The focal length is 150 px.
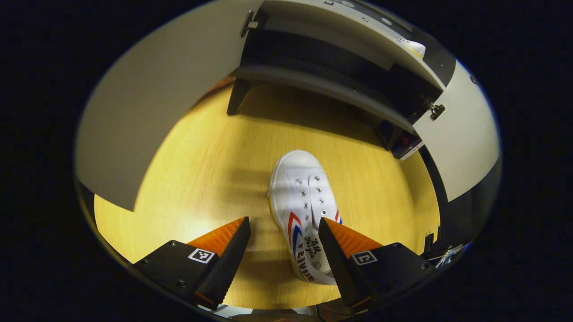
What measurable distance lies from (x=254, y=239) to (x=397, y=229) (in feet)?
1.00

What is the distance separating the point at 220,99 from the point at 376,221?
47.4 centimetres

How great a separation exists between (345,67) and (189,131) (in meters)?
0.49

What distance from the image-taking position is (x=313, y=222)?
0.15 meters

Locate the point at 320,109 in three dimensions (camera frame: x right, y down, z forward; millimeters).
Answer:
(96, -168, 374)

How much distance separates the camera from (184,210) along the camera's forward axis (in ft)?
0.50

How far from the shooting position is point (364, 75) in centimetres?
35.1

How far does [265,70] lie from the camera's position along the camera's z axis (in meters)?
0.19

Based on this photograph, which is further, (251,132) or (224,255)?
(251,132)

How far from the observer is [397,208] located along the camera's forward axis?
24.9 centimetres

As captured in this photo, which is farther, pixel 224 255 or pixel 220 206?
pixel 220 206

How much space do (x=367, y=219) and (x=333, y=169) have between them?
131 mm

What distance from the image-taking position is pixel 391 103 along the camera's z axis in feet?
1.09

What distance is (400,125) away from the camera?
240 mm

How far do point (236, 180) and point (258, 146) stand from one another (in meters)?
0.08

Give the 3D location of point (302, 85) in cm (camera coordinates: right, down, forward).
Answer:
(2.6, -14.4, 20.6)

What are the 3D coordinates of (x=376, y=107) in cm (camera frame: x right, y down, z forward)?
(17.7, -12.2, 22.4)

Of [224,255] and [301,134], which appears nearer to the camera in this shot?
[224,255]

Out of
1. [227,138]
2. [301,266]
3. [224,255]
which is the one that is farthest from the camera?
[227,138]

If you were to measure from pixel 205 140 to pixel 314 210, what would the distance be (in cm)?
22.0

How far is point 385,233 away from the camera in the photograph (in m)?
0.21

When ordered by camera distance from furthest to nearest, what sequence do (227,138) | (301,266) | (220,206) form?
(227,138) → (220,206) → (301,266)

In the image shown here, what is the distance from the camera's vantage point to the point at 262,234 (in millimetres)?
167
